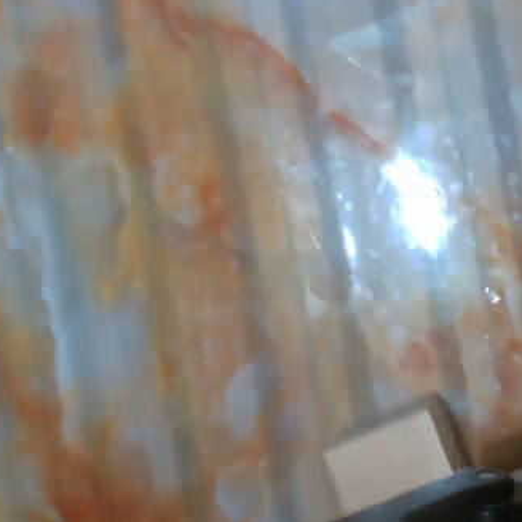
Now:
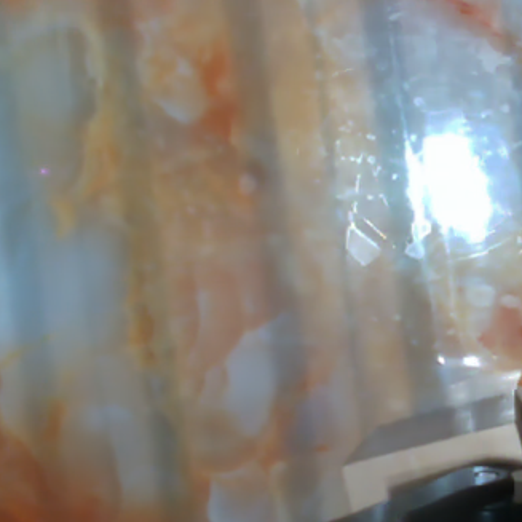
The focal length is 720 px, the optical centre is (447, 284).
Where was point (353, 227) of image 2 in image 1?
[309, 292]
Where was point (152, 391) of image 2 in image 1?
[173, 413]
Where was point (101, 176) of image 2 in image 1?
[131, 265]
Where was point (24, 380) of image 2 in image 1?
[81, 410]
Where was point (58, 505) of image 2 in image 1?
[108, 497]
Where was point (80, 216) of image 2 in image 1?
[118, 293]
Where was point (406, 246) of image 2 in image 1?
[345, 303]
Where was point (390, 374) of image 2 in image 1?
[338, 391]
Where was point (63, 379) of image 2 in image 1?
[109, 407]
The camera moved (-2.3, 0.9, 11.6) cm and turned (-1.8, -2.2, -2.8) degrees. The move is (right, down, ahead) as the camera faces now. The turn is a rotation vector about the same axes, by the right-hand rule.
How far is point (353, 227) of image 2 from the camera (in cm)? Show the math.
Same point in image 1: (309, 292)
Lens distortion: small
With the camera's turn undone = (309, 292) rotated by (1.8, 2.2, 2.8) degrees = (338, 263)
Disparity in y = 263 − 227 = 36 px
Pixels from centre = 263 − 284 = -21 px
Depth = (focal length × move down − pixels from centre × move ahead) / disparity = (720 × 0.9 − (-21) × 11.6) / 36 = (648 − (-243.6)) / 36 = 891.6 / 36 = 24.8 cm
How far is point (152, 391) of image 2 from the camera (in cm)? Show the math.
Same point in image 1: (173, 413)
Lens distortion: small
With the camera's turn undone = (173, 413) rotated by (1.8, 2.2, 2.8) degrees = (200, 376)
Disparity in x = 200 − 152 = 48 px
Pixels from centre = 200 − 447 = -247 px
Depth = (focal length × move right − pixels from centre × move ahead) / disparity = (720 × (-2.3) − (-247) × 11.6) / 48 = (-1656 − (-2865.2)) / 48 = 1209.2 / 48 = 25.2 cm
